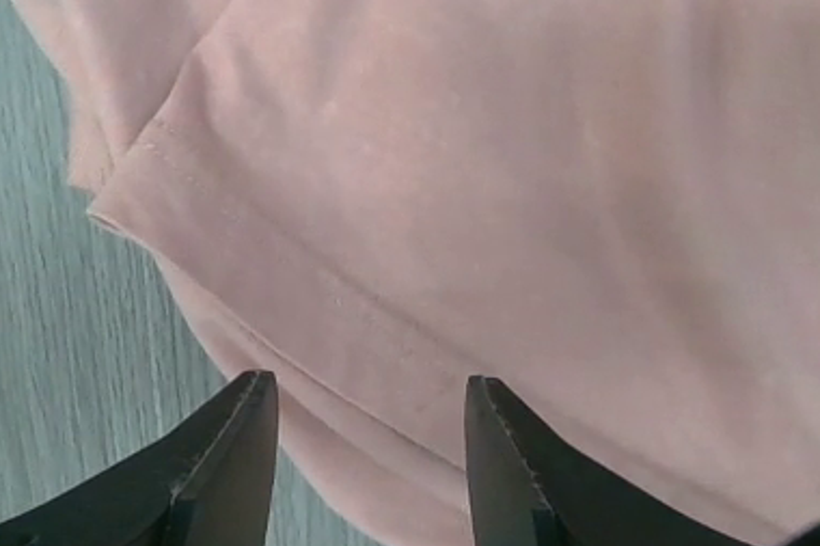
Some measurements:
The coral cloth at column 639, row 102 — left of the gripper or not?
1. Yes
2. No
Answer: 2
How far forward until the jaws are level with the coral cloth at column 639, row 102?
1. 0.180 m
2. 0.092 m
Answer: 2
